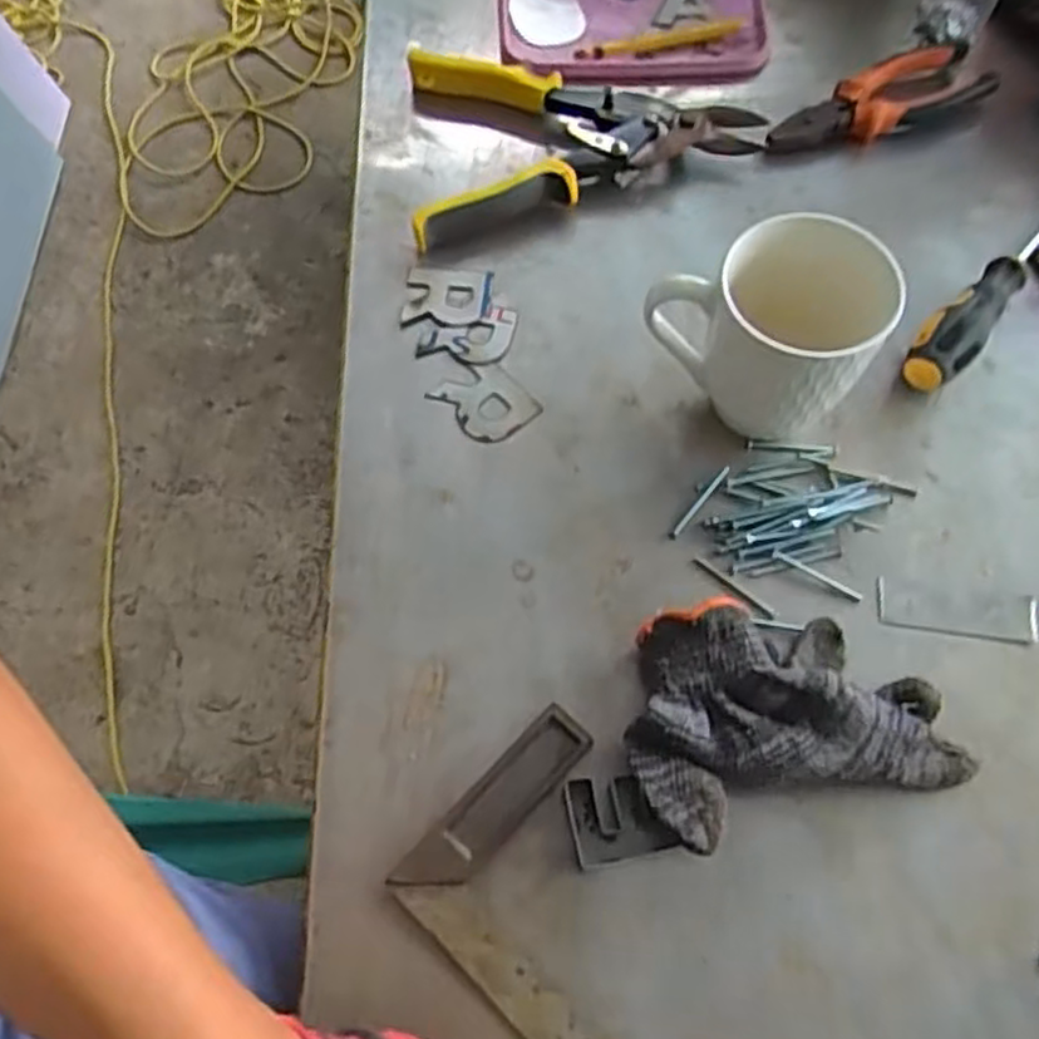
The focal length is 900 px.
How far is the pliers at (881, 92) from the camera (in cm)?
59.7
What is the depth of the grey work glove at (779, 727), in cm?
42.7
